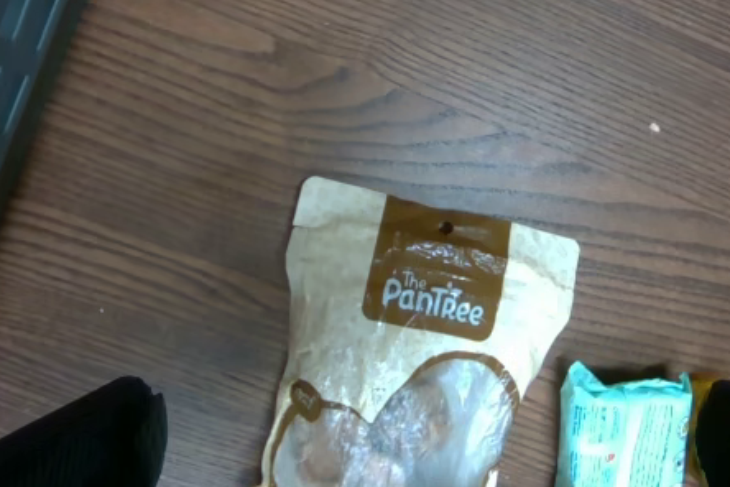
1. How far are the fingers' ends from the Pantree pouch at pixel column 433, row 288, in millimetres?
The fingertips are 175mm from the Pantree pouch at pixel column 433, row 288.
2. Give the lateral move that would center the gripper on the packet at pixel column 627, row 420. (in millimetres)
Maybe 116mm to the right.
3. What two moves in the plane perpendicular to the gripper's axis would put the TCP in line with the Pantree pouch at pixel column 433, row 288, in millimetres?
The in-plane displacement from the gripper axis to the Pantree pouch at pixel column 433, row 288 amounts to 10mm to the right and 77mm down.
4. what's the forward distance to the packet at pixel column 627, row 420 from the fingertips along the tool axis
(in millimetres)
142mm more.
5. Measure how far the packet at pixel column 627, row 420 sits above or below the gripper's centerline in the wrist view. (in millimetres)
Just 152mm down.
